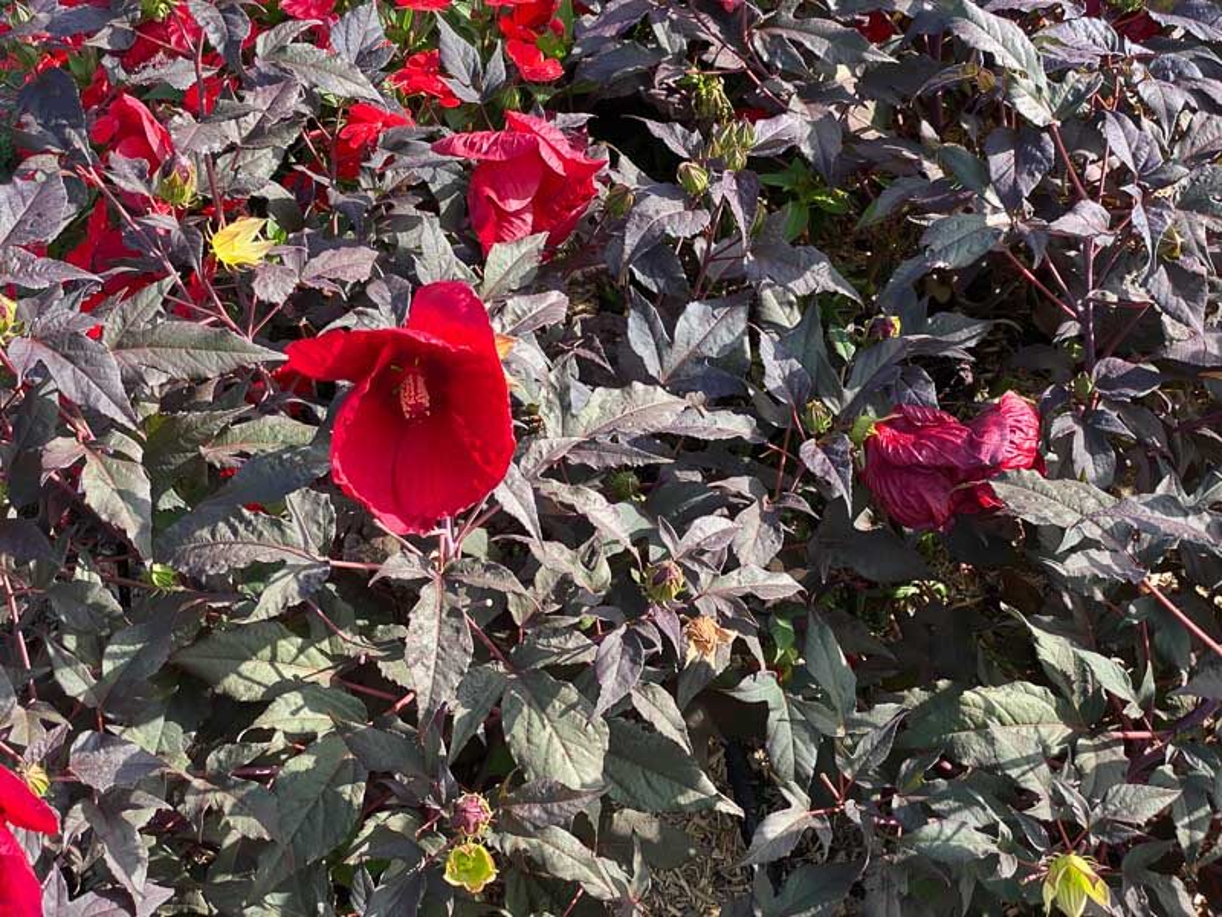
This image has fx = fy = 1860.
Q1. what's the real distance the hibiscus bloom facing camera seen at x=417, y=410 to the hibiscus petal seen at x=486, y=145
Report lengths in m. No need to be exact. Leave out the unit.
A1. 0.3

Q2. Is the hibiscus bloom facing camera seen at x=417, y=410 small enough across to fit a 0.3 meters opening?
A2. yes

